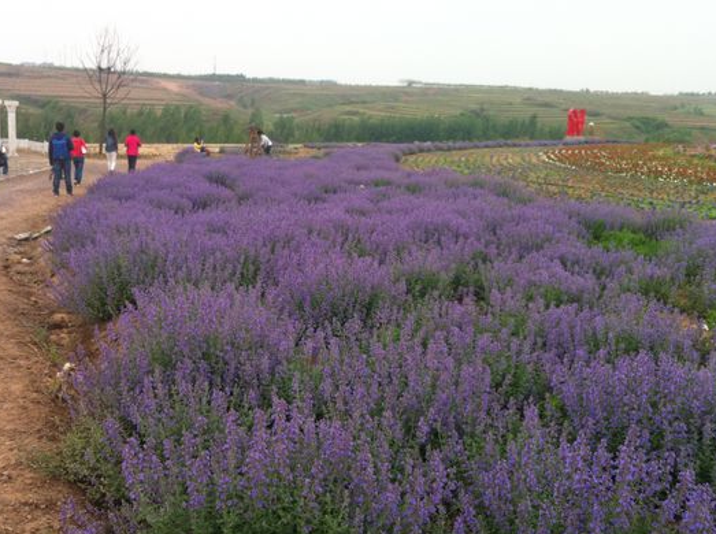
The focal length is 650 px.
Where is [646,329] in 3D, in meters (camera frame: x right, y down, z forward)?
(1.70, 0.37, 3.86)

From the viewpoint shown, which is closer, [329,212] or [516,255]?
[516,255]

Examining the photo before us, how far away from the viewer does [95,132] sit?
5558 cm

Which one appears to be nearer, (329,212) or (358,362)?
(358,362)

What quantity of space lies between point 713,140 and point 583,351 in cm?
6793

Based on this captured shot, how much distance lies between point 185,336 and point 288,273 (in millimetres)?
1410

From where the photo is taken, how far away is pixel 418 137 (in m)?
51.5

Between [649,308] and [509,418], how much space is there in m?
1.92

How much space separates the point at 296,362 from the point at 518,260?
339cm

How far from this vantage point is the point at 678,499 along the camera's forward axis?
2250mm

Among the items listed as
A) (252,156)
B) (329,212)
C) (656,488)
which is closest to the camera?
(656,488)

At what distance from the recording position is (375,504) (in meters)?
2.18

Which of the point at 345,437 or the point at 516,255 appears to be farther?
the point at 516,255

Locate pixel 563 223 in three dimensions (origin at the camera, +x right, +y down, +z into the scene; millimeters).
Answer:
(2489, -523, 7922)

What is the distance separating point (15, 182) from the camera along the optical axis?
16.2 m

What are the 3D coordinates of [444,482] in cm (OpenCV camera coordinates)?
(32, 81, 245)

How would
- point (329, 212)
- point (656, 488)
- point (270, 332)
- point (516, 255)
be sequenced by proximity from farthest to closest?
point (329, 212) → point (516, 255) → point (270, 332) → point (656, 488)

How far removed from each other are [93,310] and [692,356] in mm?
4145

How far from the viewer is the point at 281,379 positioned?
3.27 metres

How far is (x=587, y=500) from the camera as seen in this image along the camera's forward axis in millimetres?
2228

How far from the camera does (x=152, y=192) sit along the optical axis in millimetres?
9098

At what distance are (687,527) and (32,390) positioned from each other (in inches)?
141

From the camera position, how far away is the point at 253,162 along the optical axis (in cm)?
1533
